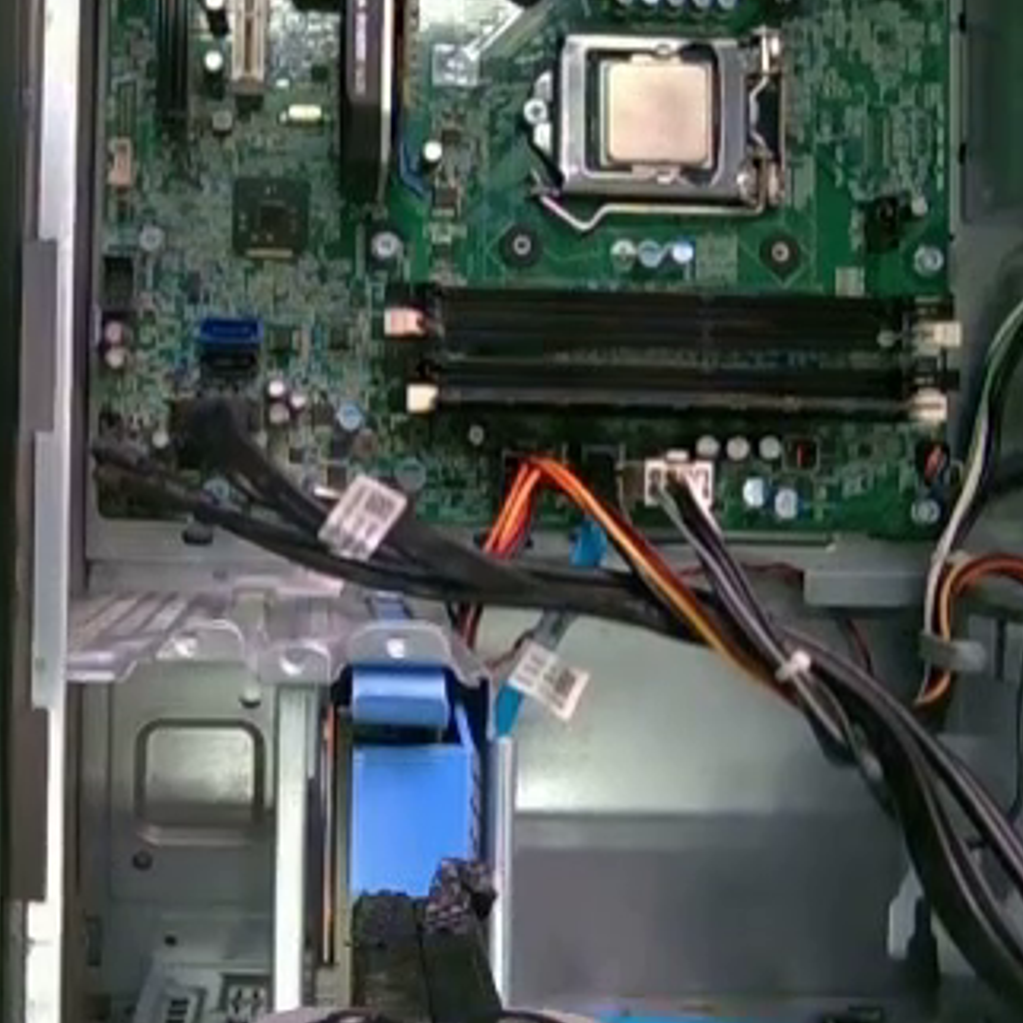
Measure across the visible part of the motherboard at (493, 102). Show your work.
Physical size ~ 24.4 cm
Endpoints: (107, 97), (949, 109)
Size in the image = sqrt((949 - 107)**2 + (109 - 97)**2) = 842 px
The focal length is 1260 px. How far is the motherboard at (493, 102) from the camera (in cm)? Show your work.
Depth = focal length * physical size / size in the image = 1260 * 24.4 / 842 = 36.5 cm
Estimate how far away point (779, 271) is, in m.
0.36
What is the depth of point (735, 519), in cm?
36.1
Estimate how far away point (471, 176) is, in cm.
35.9
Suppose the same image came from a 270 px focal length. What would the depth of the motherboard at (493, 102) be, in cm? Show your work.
Depth = focal length * physical size / size in the image = 270 * 24.4 / 842 = 7.8 cm
